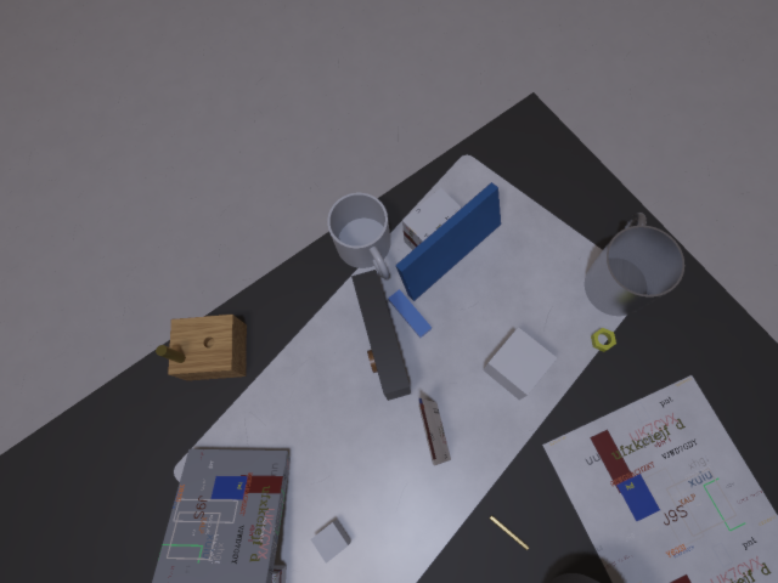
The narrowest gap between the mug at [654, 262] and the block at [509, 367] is 10.0cm.
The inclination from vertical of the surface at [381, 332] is 90 deg.
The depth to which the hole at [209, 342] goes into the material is 1.2cm.
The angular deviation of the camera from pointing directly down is 17 deg.
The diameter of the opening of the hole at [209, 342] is 1.4cm.
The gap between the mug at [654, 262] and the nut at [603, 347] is 2.3cm.
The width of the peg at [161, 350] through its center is 1.3cm.
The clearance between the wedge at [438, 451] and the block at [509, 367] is 7.3cm.
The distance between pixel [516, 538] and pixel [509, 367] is 20.2cm.
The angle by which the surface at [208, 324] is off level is 0 deg.
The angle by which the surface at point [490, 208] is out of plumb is 14 deg.
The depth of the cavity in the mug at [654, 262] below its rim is 9.7cm.
